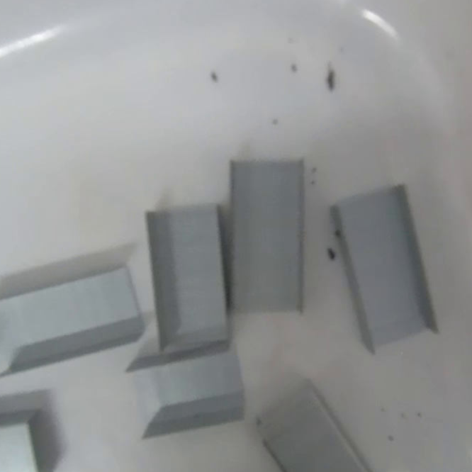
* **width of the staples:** 1.3 centimetres
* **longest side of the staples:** 2.4 centimetres
